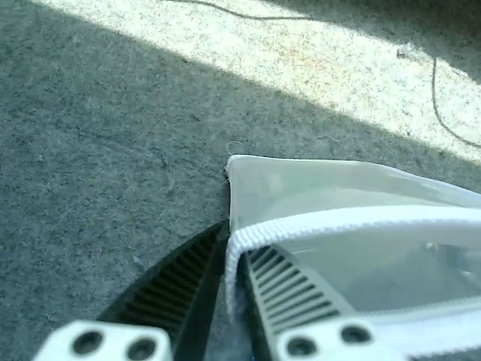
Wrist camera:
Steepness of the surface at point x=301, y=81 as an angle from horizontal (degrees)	0
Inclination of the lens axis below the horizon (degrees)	82
